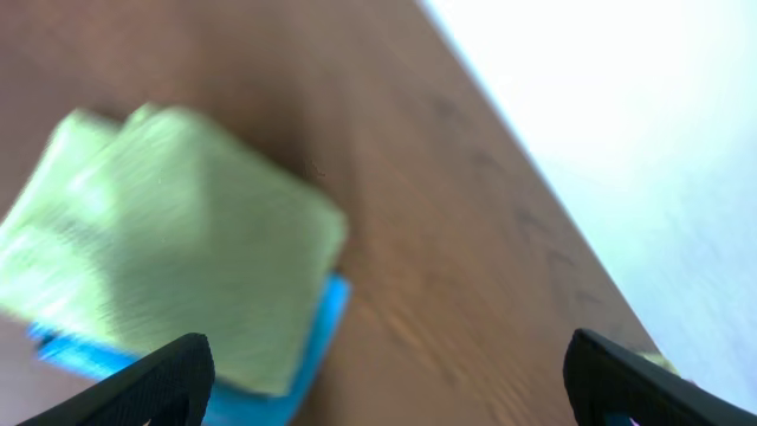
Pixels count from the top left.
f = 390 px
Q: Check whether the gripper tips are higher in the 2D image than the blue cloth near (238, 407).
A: yes
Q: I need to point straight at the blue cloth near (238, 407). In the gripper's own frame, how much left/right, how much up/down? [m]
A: 0.08 m to the left, then 0.13 m down
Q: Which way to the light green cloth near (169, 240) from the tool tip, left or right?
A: left
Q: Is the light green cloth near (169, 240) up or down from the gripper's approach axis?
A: down
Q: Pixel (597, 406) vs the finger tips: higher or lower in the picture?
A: lower
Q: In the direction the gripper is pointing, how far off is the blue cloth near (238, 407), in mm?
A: 79 mm
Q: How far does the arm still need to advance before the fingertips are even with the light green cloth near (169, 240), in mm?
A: 99 mm
